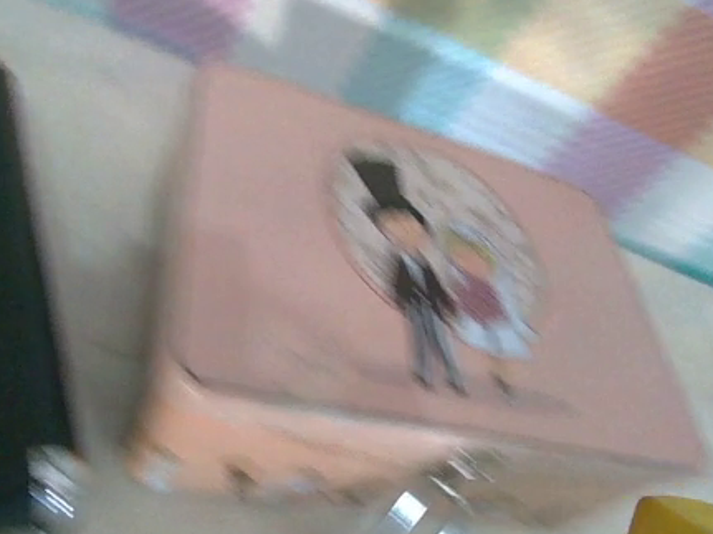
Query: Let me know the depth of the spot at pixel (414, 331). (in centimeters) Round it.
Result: 26
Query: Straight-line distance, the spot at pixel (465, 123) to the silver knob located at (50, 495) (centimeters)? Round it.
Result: 41
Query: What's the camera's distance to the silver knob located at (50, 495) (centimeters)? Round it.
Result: 17
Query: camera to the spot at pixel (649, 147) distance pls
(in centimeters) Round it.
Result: 52
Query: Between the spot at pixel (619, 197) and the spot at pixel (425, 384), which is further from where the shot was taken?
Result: spot at pixel (619, 197)
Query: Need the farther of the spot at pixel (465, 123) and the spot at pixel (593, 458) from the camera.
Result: spot at pixel (465, 123)
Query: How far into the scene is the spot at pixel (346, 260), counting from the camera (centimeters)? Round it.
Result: 26
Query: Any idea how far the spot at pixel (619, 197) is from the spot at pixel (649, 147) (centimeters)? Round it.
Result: 5
